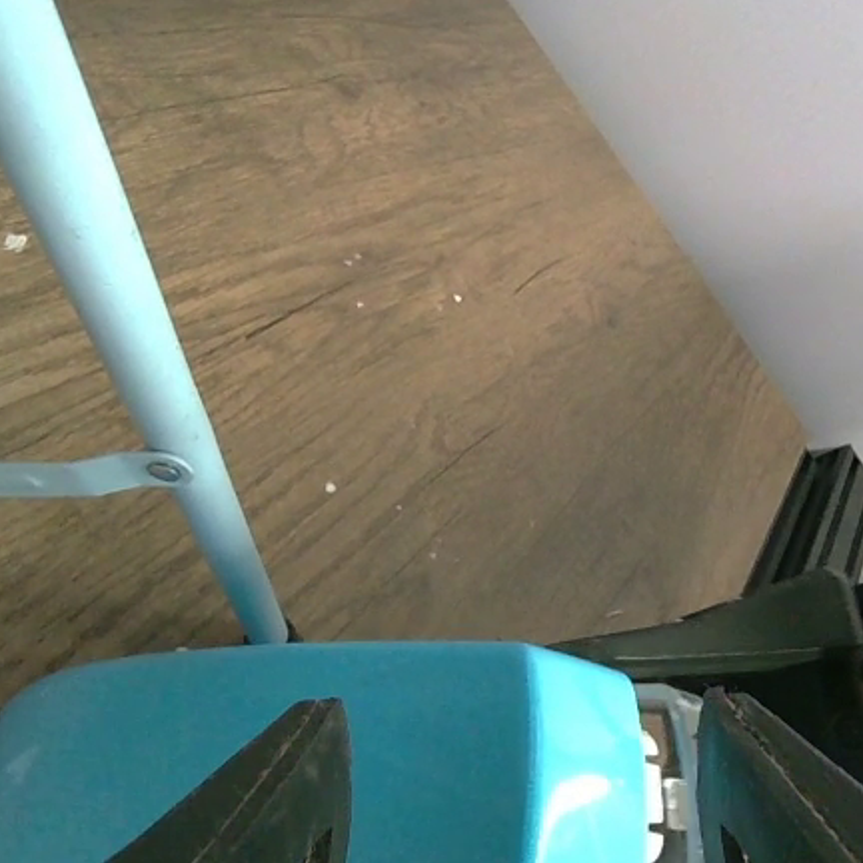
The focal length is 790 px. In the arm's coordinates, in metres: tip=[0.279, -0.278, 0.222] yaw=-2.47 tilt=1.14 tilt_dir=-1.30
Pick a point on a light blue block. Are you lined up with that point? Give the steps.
Light blue block: at (496, 752)
Spot straight below the gripper: (388, 778)
Offset right in the image ~ 0.010 m
Offset up in the image ~ 0.003 m
Image right, in the arm's axes = (cos(yaw), sin(yaw)) = (cos(-2.47), sin(-2.47)) = (-0.783, -0.622)
Image up, in the arm's axes = (-sin(yaw), cos(yaw)) = (0.622, -0.783)
Move = offset right * image right + offset up * image up = 0.010 * (-0.783, -0.622) + 0.003 * (0.622, -0.783) = (-0.006, -0.009) m
Goal = tip + move = (0.279, -0.278) + (-0.006, -0.009) = (0.273, -0.287) m
Distance to move = sqrt((-0.006)**2 + (-0.009)**2) = 0.011 m
Lined up (within 0.02 m)? 0.011 < 0.02, so yes
